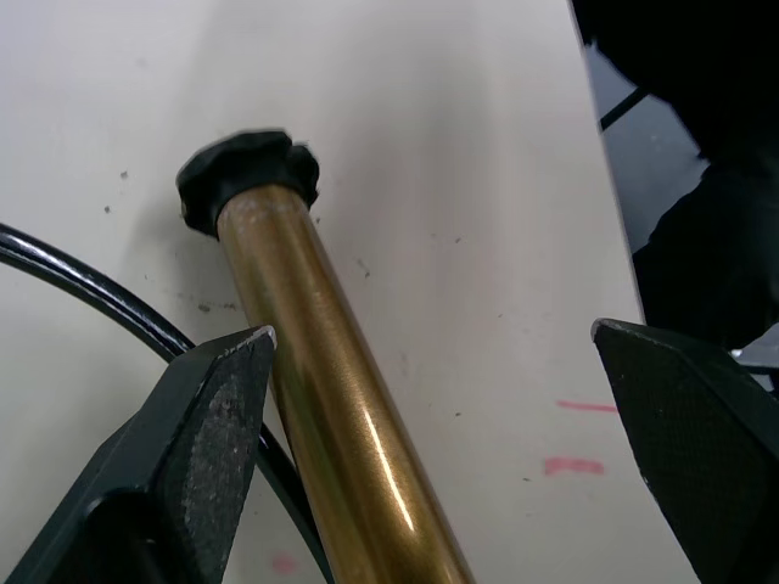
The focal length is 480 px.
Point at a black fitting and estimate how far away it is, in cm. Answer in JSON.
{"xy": [247, 161], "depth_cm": 14.6}
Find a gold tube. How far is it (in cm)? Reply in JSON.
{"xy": [382, 526], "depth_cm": 10.3}
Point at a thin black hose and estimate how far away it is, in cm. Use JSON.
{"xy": [22, 252], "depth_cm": 13.0}
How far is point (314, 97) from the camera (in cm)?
21.4
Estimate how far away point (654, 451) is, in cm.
8.1
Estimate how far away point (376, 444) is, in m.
0.111
